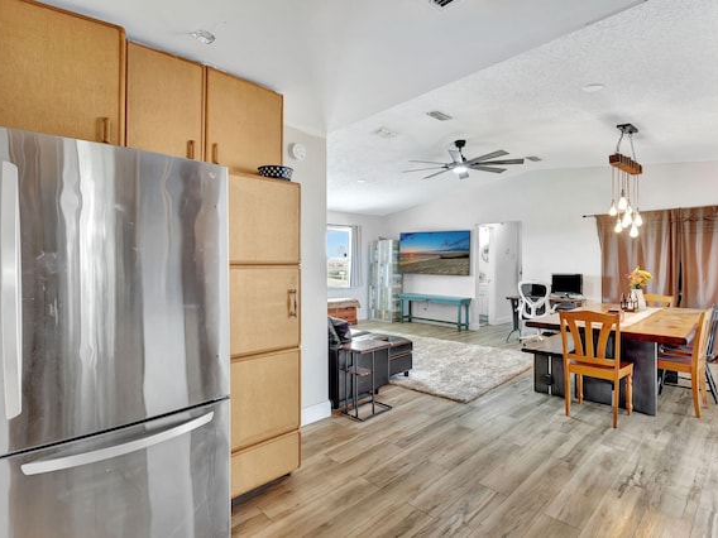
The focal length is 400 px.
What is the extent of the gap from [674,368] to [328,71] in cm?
398

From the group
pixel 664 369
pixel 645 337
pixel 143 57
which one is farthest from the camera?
pixel 664 369

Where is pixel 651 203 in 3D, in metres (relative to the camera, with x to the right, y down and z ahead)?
(4.27, -0.95, 6.00)

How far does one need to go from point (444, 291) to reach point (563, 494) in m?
6.42

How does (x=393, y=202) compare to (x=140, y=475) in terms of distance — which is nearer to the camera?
(x=140, y=475)

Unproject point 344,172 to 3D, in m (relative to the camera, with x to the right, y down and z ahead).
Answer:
(-0.24, -1.53, 6.34)

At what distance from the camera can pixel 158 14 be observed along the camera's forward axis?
5.80 feet

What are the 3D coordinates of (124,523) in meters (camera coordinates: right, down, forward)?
(-0.87, 0.94, 1.46)

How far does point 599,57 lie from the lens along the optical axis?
9.76 ft

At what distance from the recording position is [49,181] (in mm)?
1311

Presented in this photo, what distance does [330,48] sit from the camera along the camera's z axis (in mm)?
2125

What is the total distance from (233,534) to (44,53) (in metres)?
2.35

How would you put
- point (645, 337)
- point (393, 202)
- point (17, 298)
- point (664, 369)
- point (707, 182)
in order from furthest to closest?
point (393, 202) → point (707, 182) → point (664, 369) → point (645, 337) → point (17, 298)

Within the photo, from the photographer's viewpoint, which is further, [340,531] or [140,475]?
[340,531]

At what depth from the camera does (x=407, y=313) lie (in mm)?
9208

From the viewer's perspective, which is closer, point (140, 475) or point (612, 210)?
point (140, 475)

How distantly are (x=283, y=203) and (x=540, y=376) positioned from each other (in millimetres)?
3389

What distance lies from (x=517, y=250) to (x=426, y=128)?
5712mm

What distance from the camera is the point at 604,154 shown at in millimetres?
5724

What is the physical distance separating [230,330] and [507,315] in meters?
8.18

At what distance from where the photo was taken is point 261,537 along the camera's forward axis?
202cm

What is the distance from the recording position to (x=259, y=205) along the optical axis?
2.24m

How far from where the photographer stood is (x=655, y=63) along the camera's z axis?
2994 millimetres
